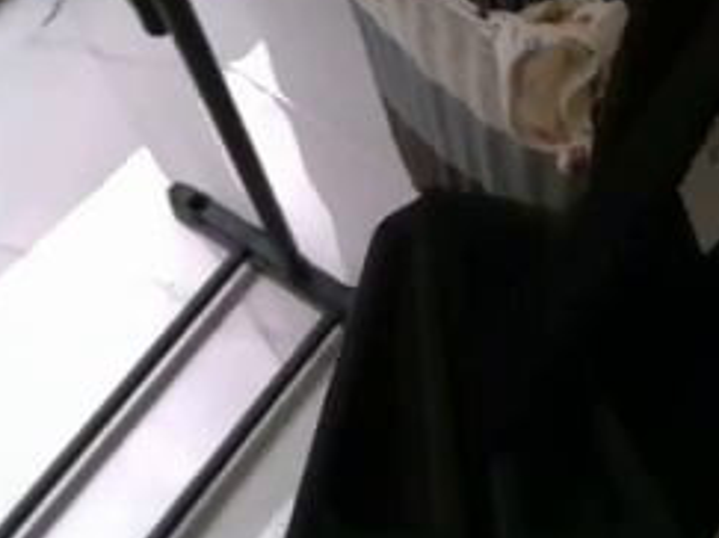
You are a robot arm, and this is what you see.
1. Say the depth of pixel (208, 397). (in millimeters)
Around 1052 millimeters.
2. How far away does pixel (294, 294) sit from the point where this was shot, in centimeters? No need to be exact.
Around 110 centimeters.
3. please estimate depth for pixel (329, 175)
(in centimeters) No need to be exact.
Around 117 centimeters.
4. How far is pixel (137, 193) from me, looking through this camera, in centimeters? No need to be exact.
Around 120 centimeters.
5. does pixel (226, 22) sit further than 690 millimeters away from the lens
Yes.
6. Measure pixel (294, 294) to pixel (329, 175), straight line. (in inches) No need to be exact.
Around 6 inches.
